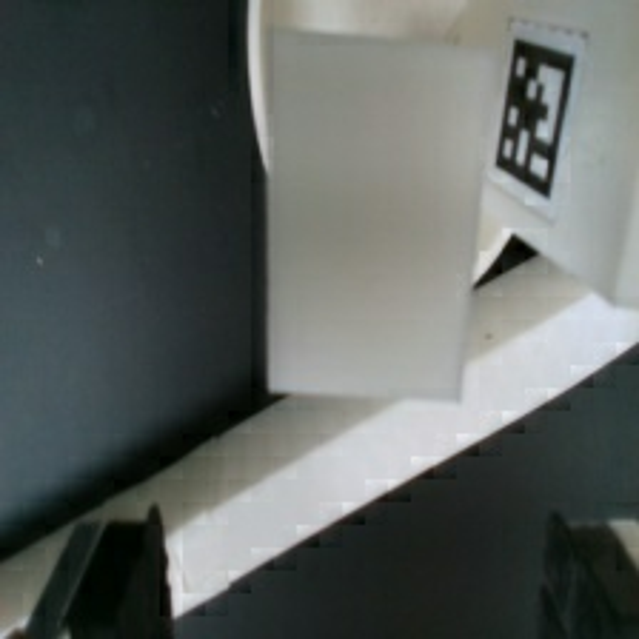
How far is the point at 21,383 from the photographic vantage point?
0.590 ft

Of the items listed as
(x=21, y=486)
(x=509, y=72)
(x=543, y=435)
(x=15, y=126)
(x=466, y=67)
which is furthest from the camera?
(x=543, y=435)

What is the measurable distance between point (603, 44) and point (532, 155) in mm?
23

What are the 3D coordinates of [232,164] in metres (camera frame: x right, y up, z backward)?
(-0.035, 0.032, -0.171)

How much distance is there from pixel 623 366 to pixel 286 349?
19.4cm

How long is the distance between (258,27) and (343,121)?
0.260 feet

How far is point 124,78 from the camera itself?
0.161 metres

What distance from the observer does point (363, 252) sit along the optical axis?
8.1cm

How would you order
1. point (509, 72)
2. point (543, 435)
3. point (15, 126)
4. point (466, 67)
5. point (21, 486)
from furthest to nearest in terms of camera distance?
point (543, 435) > point (21, 486) > point (15, 126) > point (509, 72) > point (466, 67)

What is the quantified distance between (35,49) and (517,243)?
0.188 meters

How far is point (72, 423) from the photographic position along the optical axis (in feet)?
0.612

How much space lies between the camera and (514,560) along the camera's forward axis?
0.229m

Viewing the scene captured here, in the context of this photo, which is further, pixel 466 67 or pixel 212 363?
pixel 212 363

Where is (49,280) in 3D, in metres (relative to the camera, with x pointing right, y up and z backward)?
(-0.105, 0.007, -0.173)

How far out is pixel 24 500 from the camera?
0.191m

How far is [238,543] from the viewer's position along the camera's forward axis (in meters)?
0.172

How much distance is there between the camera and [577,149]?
4.15 inches

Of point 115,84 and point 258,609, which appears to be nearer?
point 115,84

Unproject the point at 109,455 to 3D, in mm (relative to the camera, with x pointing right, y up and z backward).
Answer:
(-91, -34, -191)

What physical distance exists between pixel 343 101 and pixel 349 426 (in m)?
0.104

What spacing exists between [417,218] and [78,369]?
15.6 cm

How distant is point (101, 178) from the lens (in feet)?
0.548
